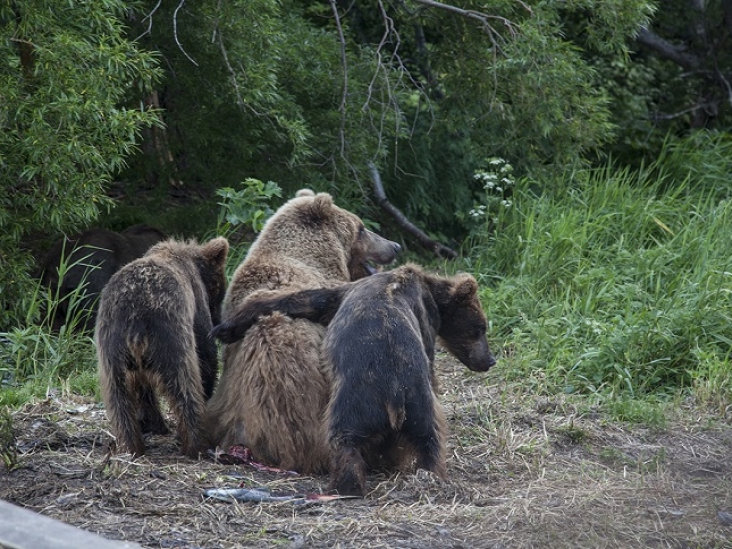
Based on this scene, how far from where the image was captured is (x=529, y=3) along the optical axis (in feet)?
69.4

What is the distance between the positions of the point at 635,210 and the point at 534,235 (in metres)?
1.06

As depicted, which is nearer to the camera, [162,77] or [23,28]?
[23,28]

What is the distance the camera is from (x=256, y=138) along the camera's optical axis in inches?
797

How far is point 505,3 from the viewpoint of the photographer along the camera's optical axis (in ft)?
66.9

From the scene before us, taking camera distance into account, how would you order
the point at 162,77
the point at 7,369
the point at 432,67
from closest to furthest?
1. the point at 7,369
2. the point at 162,77
3. the point at 432,67

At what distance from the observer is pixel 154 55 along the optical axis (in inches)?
767

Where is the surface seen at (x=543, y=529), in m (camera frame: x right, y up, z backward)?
(0.75, -1.08, -9.11)

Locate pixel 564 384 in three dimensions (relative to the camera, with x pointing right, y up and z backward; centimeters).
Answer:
(135, -75, -1465)

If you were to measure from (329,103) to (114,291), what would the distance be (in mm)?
10419

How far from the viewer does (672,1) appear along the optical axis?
25866 millimetres

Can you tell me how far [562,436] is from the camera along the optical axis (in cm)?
1258

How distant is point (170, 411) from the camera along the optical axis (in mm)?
11572

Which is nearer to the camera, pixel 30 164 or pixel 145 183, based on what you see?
pixel 30 164

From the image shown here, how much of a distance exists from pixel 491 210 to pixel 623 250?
4.17m

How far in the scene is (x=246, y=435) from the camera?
35.4 feet

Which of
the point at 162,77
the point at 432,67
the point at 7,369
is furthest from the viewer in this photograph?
the point at 432,67

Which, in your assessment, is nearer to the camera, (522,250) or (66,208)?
(66,208)

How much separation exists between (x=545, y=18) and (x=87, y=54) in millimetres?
5905

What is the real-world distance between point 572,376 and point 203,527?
6296 millimetres

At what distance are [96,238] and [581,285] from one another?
455cm

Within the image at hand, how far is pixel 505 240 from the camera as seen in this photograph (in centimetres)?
1963

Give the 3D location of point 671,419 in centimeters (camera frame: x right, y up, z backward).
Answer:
(189, -90, -1334)
